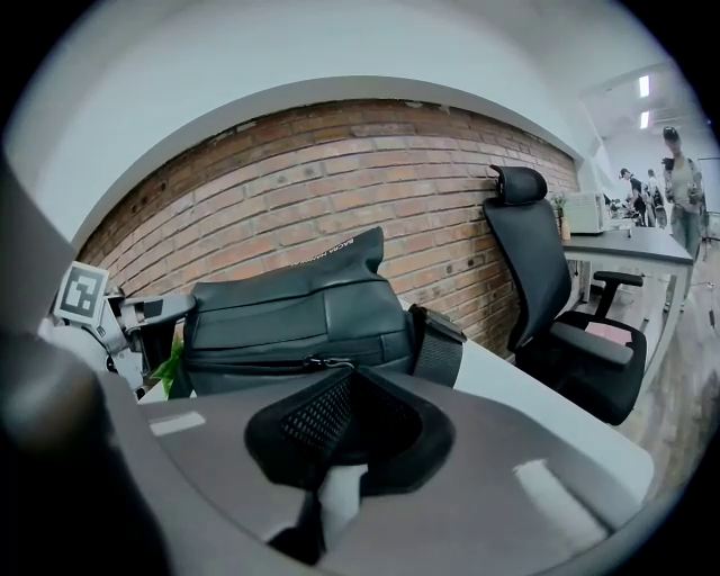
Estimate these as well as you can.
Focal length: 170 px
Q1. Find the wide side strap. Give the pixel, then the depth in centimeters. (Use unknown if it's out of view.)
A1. (438, 344), 10.6cm

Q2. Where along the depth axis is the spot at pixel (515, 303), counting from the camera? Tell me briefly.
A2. Looks like 66.7cm.

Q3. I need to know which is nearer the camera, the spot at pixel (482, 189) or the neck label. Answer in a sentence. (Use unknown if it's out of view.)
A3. unknown

